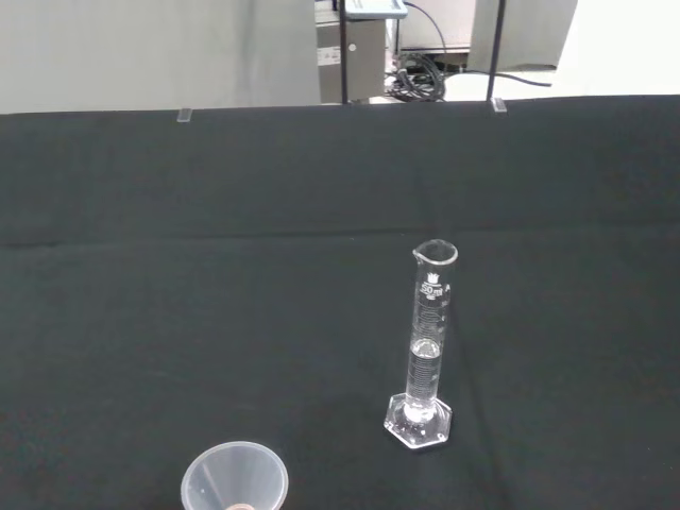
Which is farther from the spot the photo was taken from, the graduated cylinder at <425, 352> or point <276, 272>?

point <276, 272>

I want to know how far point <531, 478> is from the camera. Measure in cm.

54.2 cm

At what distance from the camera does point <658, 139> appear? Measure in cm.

96.6 cm

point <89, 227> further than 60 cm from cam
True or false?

true

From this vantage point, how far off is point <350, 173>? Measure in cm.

89.4 cm

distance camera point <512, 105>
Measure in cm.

104.6 cm

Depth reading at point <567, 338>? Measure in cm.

66.2 cm

